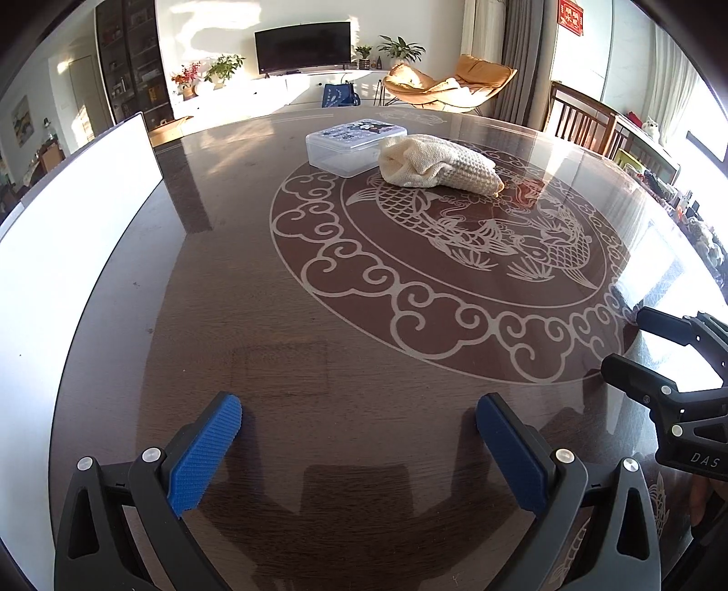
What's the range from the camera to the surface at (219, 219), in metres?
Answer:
About 0.195m.
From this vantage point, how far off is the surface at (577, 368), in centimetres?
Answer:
About 11.9cm.
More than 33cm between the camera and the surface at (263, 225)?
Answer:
No.
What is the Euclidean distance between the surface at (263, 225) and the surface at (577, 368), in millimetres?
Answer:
About 223mm.
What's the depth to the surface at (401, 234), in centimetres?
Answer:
About 17.8cm.
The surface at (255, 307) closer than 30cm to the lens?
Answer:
Yes.
